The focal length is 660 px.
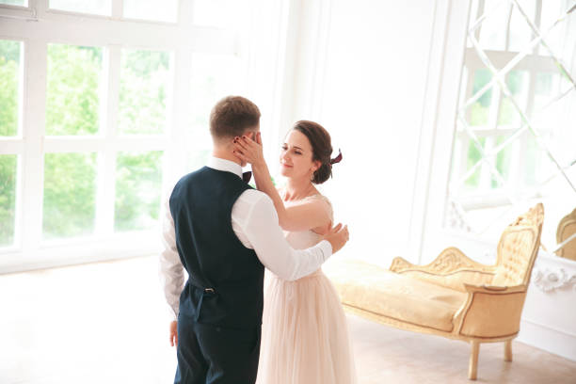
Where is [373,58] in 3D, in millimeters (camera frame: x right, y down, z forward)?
(676, -1057, 5230)

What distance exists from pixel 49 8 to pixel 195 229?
341 centimetres

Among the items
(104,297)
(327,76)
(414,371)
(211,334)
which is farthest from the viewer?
(327,76)

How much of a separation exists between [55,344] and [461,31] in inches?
131

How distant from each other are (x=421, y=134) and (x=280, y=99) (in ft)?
4.68

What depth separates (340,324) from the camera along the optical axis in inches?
112

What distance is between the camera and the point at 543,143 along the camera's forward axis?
4301 mm

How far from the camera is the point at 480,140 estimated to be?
15.2 ft

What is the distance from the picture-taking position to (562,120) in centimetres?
421

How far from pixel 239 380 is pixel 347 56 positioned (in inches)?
148

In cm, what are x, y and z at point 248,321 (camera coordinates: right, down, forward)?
(-13, 42, 212)

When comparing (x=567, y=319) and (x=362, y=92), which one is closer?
(x=567, y=319)

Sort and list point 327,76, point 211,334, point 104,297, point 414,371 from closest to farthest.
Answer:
point 211,334, point 414,371, point 104,297, point 327,76

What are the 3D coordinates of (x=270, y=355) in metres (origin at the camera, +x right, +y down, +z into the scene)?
(-0.07, 0.68, 2.76)

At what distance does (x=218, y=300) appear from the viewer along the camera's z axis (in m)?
2.09

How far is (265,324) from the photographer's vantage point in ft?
9.11

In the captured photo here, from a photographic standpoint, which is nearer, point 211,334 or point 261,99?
point 211,334

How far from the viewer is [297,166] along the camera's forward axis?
2752 mm

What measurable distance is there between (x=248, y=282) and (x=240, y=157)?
0.40 metres

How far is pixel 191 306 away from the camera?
215 centimetres

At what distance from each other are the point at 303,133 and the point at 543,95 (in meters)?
2.27

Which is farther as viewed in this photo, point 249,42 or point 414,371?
point 249,42

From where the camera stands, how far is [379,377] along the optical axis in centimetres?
370
